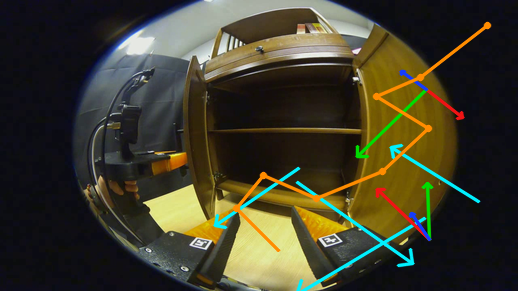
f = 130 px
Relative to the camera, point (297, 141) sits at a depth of 0.685 metres.
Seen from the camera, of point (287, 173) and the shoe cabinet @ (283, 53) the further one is point (287, 173).
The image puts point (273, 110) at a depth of 0.698 metres.
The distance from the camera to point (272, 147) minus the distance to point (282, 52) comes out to 0.482 metres.
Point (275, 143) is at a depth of 0.758 metres.
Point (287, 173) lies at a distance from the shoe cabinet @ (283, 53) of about 0.624 metres.
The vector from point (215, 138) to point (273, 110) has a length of 0.368 metres.
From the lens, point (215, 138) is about 0.544 metres away.
